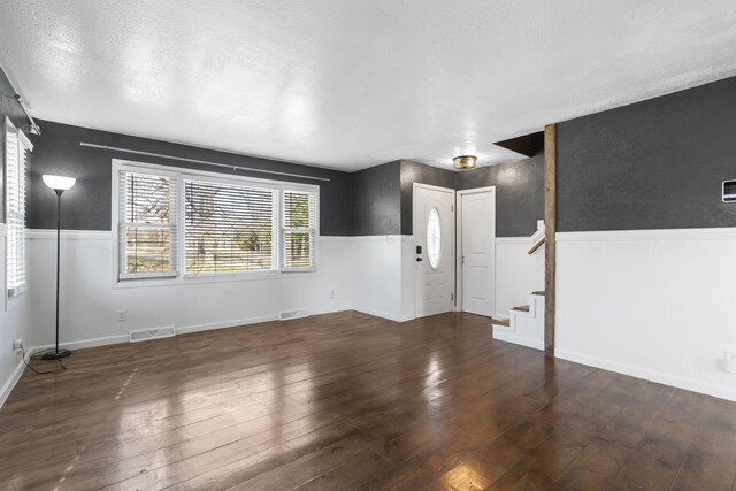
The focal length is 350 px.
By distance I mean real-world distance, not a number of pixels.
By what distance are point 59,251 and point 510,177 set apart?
5934mm

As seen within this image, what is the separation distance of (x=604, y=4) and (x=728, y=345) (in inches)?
109

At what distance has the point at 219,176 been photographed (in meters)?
4.97

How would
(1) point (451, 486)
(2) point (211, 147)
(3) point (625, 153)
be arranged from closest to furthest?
1. (1) point (451, 486)
2. (3) point (625, 153)
3. (2) point (211, 147)

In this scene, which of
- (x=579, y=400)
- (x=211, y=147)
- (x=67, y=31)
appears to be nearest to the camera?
(x=67, y=31)

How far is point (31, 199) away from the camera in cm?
373

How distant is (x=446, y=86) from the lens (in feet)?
9.79

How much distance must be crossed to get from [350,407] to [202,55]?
2748 millimetres

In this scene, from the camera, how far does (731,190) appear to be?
2756mm

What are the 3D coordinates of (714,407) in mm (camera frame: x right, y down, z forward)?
(2593, 1213, 2613)

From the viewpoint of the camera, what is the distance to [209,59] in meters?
2.52

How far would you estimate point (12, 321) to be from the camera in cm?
300

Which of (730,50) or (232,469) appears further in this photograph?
(730,50)

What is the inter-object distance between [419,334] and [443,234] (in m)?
2.03

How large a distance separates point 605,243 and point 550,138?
4.14 ft

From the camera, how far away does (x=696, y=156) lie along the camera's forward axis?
2.93 m

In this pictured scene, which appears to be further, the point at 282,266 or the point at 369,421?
the point at 282,266

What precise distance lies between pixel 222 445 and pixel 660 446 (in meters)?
2.63

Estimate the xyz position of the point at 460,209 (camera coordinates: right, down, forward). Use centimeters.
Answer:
(165, -64, 625)

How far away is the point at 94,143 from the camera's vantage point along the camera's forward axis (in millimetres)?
4113

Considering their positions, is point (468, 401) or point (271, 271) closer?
point (468, 401)

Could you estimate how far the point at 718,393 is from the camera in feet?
9.12

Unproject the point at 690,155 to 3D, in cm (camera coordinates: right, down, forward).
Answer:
(273, -76, 296)
